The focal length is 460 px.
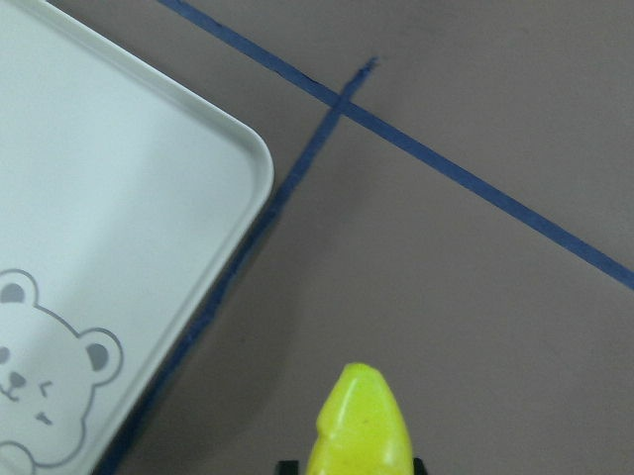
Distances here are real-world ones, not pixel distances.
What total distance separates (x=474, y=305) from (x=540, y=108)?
14.1 centimetres

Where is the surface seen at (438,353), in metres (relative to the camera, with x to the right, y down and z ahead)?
(0.076, 0.071, 0.289)

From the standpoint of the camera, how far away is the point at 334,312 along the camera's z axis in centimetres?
29.5

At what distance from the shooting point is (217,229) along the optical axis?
29.8 centimetres

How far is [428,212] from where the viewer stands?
303 millimetres

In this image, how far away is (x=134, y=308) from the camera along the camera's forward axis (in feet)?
0.956

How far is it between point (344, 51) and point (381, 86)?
0.037 metres

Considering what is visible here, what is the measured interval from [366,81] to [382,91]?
14 millimetres

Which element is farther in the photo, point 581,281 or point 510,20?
point 510,20

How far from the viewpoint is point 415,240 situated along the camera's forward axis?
0.301 meters

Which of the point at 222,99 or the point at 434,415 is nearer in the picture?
the point at 434,415

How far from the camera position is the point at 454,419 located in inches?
11.14

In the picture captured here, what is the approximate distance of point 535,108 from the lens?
1.021 ft

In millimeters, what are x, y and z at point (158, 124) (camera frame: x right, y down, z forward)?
(-107, -78, 309)

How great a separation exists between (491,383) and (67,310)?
26.9cm

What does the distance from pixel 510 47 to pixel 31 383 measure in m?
0.384

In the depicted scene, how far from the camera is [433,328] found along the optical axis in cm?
29.2

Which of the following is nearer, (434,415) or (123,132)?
(434,415)

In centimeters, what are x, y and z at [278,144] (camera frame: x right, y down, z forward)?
(-2.6, -6.4, 31.2)

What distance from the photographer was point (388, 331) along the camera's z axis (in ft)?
0.960

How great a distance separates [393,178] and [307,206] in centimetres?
6.0
